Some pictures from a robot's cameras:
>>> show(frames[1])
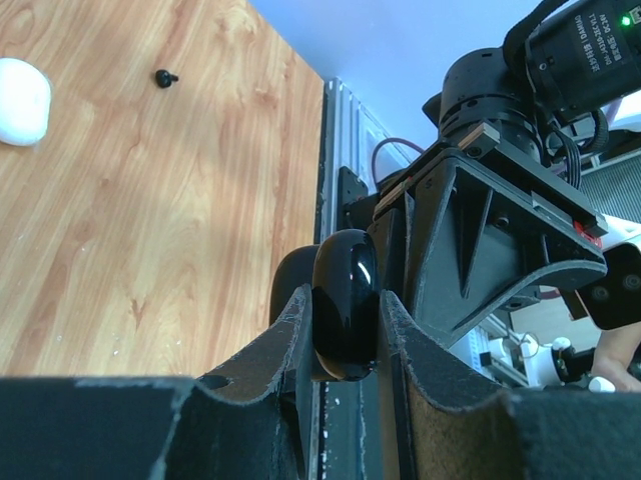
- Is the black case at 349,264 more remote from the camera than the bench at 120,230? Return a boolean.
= false
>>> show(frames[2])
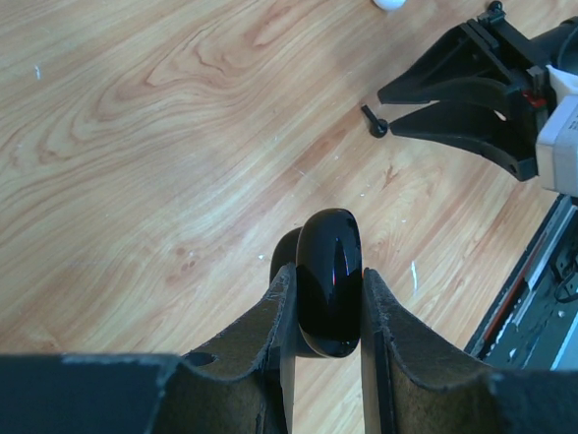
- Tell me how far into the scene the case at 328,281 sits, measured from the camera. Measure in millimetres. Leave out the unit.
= 135
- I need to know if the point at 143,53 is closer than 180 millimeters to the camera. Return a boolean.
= false
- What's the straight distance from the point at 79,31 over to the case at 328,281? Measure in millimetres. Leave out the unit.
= 227
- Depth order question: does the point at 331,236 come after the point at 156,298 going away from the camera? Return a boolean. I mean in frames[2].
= false
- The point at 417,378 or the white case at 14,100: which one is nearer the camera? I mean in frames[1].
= point at 417,378
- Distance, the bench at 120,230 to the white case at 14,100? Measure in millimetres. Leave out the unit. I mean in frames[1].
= 116
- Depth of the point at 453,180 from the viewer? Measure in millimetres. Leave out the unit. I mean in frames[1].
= 168
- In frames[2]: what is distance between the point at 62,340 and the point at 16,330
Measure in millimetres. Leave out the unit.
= 23
